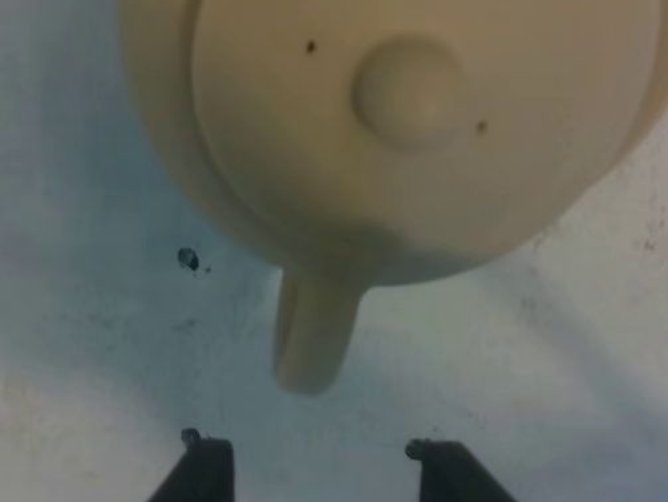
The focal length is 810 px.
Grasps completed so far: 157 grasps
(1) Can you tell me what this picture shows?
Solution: It's a view from above of a beige, rounded pot with a knobbed lid on a pale, speckled surface, with two dark gripper tips at the bottom edge.
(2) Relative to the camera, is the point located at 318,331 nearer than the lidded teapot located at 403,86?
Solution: no
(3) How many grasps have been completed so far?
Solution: 157 grasps have been completed so far.
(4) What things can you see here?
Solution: I can see a beige lidded pot, a pale marked surface and two dark gripper fingertips.
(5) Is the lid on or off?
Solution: The lid is on.
